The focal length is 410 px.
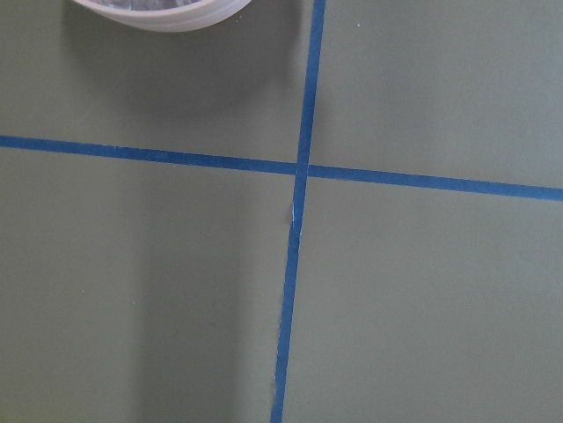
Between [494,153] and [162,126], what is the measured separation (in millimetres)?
285

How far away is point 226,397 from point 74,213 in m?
0.208

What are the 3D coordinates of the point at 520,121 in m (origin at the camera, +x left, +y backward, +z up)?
(-0.202, -0.342, 0.075)

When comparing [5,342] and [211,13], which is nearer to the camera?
[211,13]

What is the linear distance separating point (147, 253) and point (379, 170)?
213 millimetres

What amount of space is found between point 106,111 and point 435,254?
0.309 meters

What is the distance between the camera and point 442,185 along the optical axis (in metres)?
0.345

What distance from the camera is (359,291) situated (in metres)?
0.349

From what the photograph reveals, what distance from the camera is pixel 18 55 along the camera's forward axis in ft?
1.158

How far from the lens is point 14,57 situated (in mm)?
353

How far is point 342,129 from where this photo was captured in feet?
1.137

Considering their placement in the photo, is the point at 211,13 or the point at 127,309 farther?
the point at 127,309

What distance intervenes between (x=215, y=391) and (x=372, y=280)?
0.168 m

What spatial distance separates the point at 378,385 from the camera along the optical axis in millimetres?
350

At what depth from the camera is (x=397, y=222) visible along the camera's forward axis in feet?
1.137

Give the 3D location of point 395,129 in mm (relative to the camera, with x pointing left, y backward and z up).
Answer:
(-97, -345, 69)

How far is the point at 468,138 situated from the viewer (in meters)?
0.344

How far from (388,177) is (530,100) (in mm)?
136

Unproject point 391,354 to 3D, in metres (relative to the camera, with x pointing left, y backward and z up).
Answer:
(-0.094, -0.349, -0.124)

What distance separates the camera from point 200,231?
35.2 cm
